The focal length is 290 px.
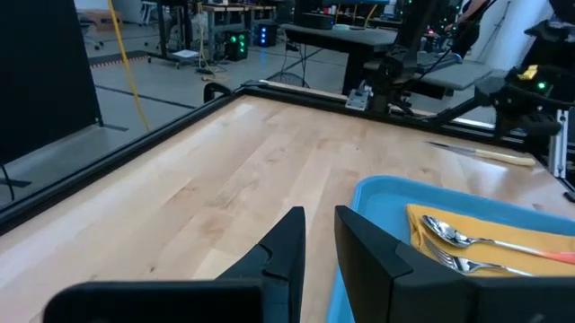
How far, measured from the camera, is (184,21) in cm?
478.4

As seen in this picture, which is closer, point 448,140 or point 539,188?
point 539,188

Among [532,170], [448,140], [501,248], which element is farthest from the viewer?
[448,140]

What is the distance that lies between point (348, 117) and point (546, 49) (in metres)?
0.40

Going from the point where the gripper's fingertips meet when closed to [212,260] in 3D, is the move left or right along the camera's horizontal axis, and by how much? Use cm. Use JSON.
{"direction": "left", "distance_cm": 9.5}

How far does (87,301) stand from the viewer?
0.04 metres

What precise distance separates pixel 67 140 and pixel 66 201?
255.8 cm

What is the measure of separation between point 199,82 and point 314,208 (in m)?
4.16

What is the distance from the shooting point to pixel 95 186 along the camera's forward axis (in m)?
0.40

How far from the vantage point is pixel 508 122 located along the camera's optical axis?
1.741ft

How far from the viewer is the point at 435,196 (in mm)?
468

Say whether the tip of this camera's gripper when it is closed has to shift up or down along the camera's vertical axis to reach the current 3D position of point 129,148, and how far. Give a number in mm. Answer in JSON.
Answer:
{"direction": "up", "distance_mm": 46}

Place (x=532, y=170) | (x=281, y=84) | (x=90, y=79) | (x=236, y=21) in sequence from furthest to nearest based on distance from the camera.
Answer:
(x=236, y=21) > (x=90, y=79) > (x=281, y=84) > (x=532, y=170)

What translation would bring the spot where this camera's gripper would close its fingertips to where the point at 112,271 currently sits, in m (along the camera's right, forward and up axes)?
(-0.190, 0.182, -0.089)

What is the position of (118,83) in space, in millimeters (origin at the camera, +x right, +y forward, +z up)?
(-2224, 3738, 1049)

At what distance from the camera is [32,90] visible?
2.04 metres

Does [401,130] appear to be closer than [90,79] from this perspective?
Yes

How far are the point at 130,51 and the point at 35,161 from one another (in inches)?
133.34

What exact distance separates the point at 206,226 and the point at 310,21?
1.20 m

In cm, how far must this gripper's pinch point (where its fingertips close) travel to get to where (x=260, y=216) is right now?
28.9

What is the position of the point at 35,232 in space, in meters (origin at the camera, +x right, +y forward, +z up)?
(-0.285, 0.322, -0.076)

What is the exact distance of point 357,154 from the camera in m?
0.58

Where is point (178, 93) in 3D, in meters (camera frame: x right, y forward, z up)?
(-1.402, 3.645, 0.894)

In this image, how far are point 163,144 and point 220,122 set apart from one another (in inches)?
5.92

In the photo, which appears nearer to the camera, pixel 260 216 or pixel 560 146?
pixel 260 216

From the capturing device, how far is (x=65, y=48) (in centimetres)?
224.1

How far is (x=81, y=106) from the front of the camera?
247.9 centimetres
